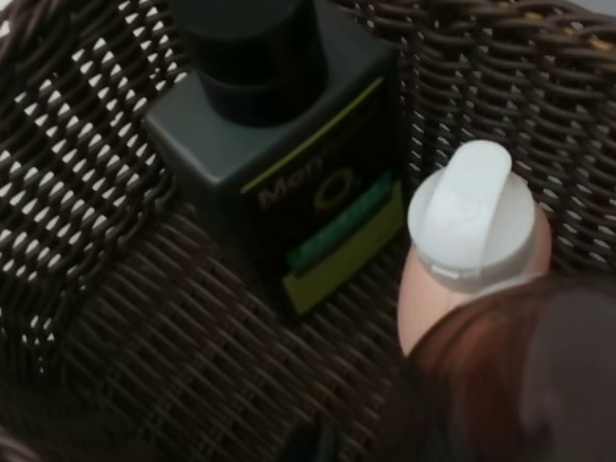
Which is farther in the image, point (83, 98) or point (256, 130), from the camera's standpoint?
point (83, 98)

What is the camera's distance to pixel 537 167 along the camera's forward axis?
0.996 ft

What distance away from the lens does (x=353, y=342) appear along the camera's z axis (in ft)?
1.016

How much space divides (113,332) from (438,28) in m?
0.175

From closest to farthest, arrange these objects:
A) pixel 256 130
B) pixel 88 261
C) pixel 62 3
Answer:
pixel 256 130, pixel 62 3, pixel 88 261

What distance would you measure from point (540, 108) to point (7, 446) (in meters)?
0.205

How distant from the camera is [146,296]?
333 mm

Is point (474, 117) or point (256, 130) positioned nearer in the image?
point (256, 130)

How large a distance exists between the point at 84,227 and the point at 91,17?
83mm

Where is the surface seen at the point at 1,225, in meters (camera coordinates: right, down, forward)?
(-0.112, -0.002, 0.300)

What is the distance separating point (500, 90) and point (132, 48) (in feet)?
0.463

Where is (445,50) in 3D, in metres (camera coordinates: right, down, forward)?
(0.051, -0.067, 0.297)

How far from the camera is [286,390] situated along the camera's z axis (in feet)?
0.995

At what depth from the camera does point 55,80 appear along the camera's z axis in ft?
0.964

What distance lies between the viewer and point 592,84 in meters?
0.268

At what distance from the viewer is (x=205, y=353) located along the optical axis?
316 mm

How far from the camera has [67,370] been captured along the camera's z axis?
1.046 ft

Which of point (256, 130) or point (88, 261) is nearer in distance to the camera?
point (256, 130)

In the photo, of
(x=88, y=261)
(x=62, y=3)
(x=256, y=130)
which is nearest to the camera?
(x=256, y=130)

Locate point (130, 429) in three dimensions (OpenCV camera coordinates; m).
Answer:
(-0.066, 0.075, 0.300)

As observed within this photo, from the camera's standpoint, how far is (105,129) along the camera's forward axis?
12.64 inches

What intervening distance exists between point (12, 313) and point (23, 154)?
6.3 centimetres

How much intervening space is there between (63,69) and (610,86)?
7.53 inches
